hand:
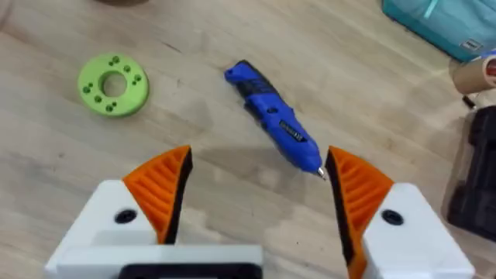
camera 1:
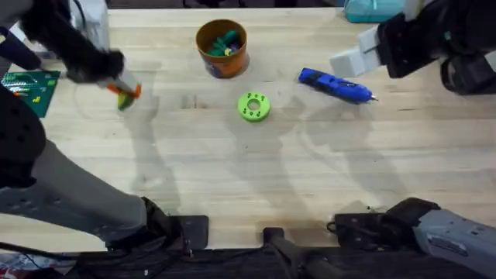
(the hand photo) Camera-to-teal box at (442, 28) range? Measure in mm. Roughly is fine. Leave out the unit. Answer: 489
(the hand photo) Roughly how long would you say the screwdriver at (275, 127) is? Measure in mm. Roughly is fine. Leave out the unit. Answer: 228
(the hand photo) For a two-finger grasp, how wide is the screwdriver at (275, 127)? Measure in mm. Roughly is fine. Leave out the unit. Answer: 53
